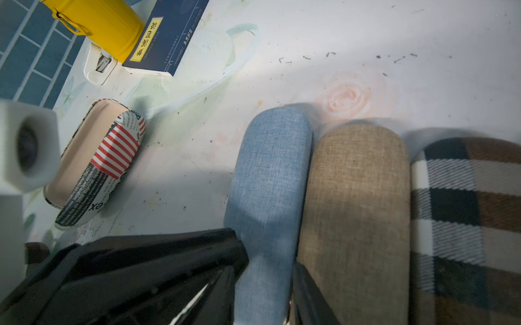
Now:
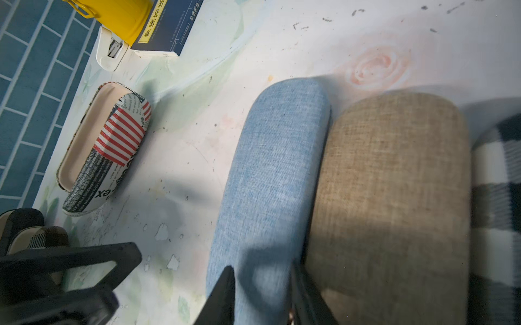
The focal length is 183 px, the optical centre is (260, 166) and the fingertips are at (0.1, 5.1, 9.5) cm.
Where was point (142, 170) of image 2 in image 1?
[136, 182]
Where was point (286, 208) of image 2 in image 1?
[283, 214]
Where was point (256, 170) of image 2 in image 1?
[256, 184]
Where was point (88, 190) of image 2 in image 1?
[83, 203]
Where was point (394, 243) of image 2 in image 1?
[363, 234]
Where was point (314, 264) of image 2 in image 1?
[305, 255]
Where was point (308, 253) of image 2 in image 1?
[300, 247]
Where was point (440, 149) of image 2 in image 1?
[391, 168]
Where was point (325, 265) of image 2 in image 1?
[314, 255]
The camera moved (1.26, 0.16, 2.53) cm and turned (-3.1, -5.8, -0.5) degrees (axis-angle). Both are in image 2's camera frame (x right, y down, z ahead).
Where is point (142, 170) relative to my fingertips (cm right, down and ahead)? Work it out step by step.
Same point in image 1: (136, 182)
Lens distortion: small
Corrected for the turn = (136, 182) rotated by (3.1, 5.8, 0.5) degrees = (162, 170)
Shift in x = 162 − 142 = 20 px
Pixels from centre = 162 − 260 = -98 px
Depth = (focal length × move right − pixels from centre × move ahead) ÷ shift = (183 × 1.26 − (-98) × 2.53) ÷ 20 = (230.58 − (-247.94)) ÷ 20 = 478.52 ÷ 20 = 23.9 cm
Right of the camera ≈ -15.5 cm
Down from the camera ≈ 0.4 cm
Offset = (right, down, depth) − fingertips = (-15.5, 0.4, 23.9) − (0.1, 5.1, 9.5) = (-15.6, -4.7, 14.4) cm
If I closed now, would that point be between the fingertips? no
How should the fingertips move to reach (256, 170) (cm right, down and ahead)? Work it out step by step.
Same point in image 1: (256, 184)
Lens distortion: small
Corrected for the turn = (256, 184) rotated by (3.1, 5.8, 0.5) degrees = (274, 174)
Shift in x = 274 − 256 = 18 px
Pixels from centre = 274 − 260 = 14 px
Depth = (focal length × move right − pixels from centre × move ahead) ÷ shift = (183 × 1.26 − 14 × 2.53) ÷ 18 = (230.58 − 35.42) ÷ 18 = 195.16 ÷ 18 = 10.8 cm
Right of the camera = (x − centre x) × depth ÷ focal length = (256 − 260) × 10.8 ÷ 183 = -0.2 cm
Down from the camera = (y − centre y) × depth ÷ focal length = (170 − 166) × 10.8 ÷ 183 = 0.2 cm
Offset = (right, down, depth) − fingertips = (-0.2, 0.2, 10.8) − (0.1, 5.1, 9.5) = (-0.3, -4.9, 1.3) cm
If I closed now, would that point be between the fingertips? no
